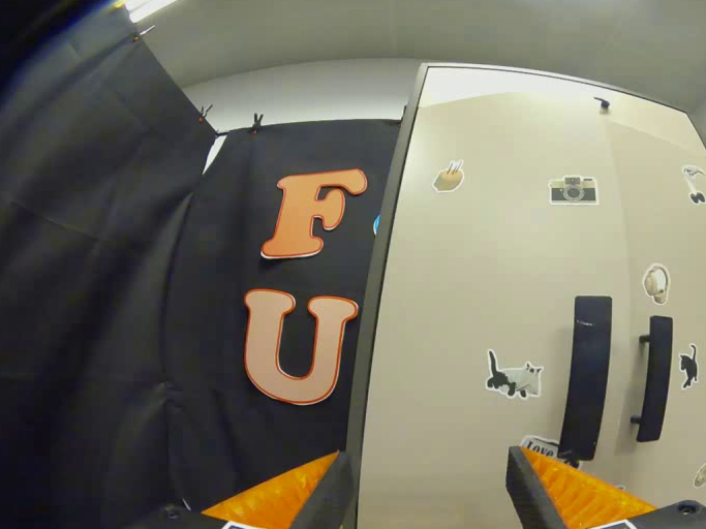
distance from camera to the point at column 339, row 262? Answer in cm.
I'd estimate 90.7 cm.
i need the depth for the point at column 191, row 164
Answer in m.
Estimated at 1.067 m.
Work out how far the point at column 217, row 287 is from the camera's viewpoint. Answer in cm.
Looks like 98.0 cm.
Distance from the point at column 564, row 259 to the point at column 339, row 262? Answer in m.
Somewhere around 0.672 m.
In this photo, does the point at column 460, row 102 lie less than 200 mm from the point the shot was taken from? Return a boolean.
false
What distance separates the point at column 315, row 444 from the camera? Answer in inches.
The depth is 31.0 in.
